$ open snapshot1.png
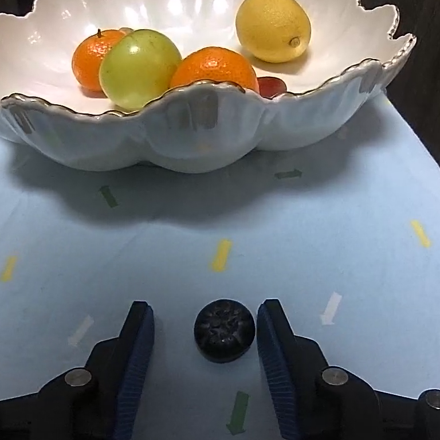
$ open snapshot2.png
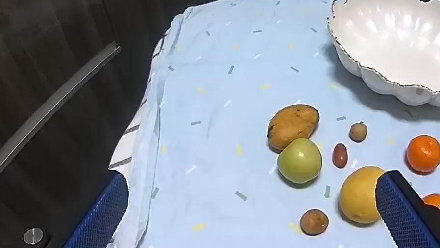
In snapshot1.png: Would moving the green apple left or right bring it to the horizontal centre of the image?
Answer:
right
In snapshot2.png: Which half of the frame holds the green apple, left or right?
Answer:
right
